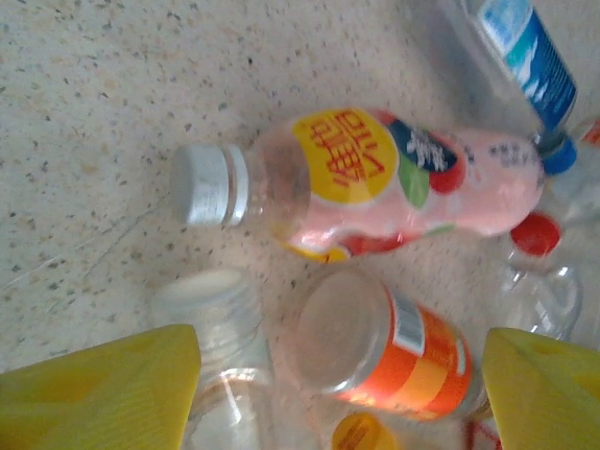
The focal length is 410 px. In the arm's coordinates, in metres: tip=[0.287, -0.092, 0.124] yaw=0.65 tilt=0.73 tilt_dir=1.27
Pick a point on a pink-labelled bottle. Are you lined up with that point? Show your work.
Pink-labelled bottle: at (344, 184)
Going straight down, the gripper lands at: (223, 275)
Offset right in the image: about 0.036 m
Offset up in the image: about 0.036 m
Image right, in the arm's axes = (cos(yaw), sin(yaw)) = (cos(0.65), sin(0.65)) = (0.796, 0.605)
Image up, in the arm's axes = (-sin(yaw), cos(yaw)) = (-0.605, 0.796)
Move = offset right * image right + offset up * image up = 0.036 * (0.796, 0.605) + 0.036 * (-0.605, 0.796) = (0.007, 0.050) m
Goal = tip + move = (0.287, -0.092) + (0.007, 0.050) = (0.294, -0.042) m
Length of the move = sqrt(0.007^2 + 0.050^2) = 0.050 m
Lined up (within 0.02 m)? 0.050 >= 0.02, so no
